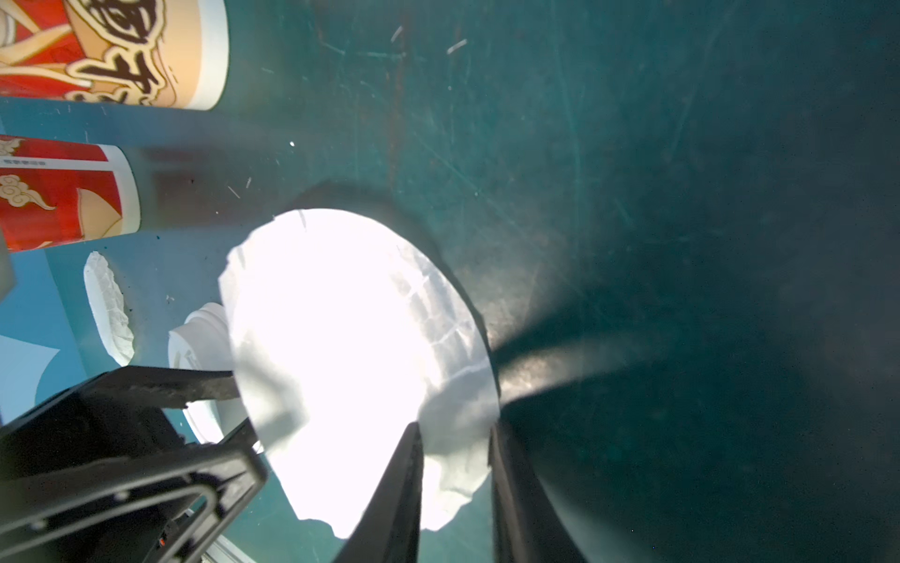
How far ahead, along the approach direction, is the paper @ (361, 353) from the gripper fingers?
Answer: 1.9 centimetres.
The paper @ (361, 353): left or right of the hand?
A: right
B: left
Answer: B
Operator here: in the gripper camera, should I jog up or down to aim at the paper @ (361, 353)?
A: down
B: up
Answer: B
